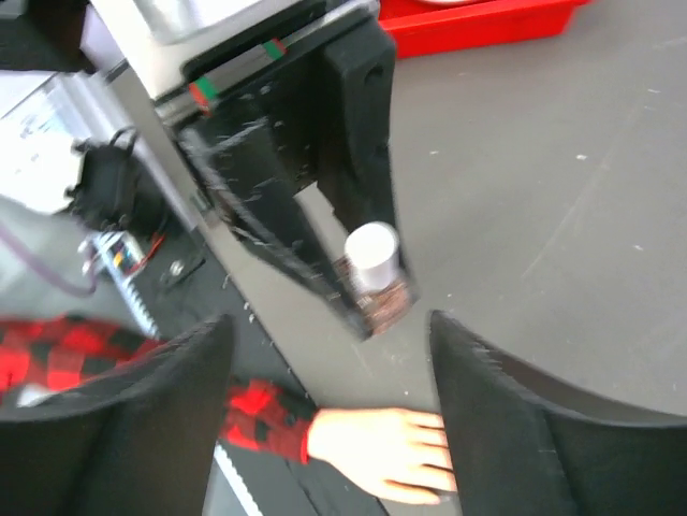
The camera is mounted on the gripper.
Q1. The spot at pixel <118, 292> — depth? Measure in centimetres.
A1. 54.5 cm

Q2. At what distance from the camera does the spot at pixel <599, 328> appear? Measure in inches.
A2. 16.7 in

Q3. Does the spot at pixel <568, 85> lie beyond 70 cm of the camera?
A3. no

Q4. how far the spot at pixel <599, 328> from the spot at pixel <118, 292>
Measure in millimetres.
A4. 568 mm

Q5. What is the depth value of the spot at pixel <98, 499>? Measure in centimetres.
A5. 6.5 cm

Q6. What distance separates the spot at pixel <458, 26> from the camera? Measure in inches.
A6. 18.2 in

